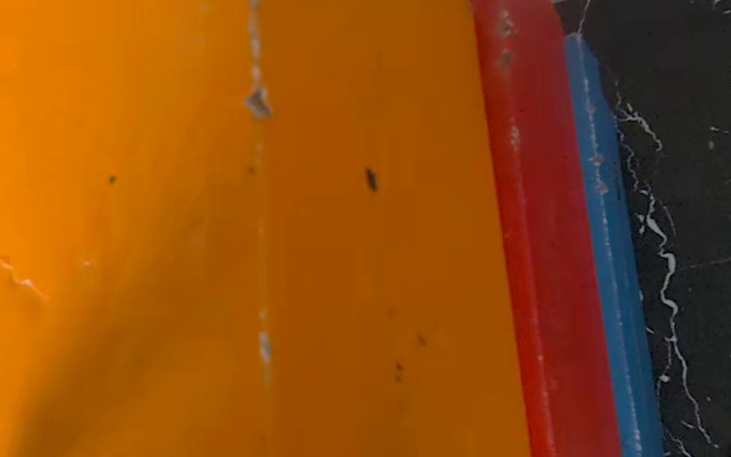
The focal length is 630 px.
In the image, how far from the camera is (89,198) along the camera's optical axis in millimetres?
93

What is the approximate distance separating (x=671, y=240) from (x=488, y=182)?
0.262 m

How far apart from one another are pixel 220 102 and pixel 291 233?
0.019m

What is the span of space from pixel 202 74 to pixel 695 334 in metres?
0.358

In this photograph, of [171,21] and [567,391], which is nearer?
[171,21]

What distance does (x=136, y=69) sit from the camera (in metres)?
0.092

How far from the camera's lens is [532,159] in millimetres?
200

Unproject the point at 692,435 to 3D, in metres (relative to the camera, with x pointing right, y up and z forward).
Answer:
(0.163, -0.098, 0.373)

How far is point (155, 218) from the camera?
8.6cm

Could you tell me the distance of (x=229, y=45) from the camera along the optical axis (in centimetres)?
8.4

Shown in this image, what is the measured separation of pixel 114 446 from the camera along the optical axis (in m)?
0.083

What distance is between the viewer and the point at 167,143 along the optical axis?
3.42 inches

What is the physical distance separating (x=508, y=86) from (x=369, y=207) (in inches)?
4.03

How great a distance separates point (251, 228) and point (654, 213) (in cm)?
36.2

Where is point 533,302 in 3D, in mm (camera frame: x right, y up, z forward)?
(42, -18, 180)

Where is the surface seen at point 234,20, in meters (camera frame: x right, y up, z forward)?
(-0.019, 0.027, 0.085)

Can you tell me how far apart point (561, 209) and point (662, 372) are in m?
0.198

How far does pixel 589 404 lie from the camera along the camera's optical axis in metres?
0.215

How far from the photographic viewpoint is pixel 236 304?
7.8 centimetres

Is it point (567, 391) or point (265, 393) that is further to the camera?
point (567, 391)
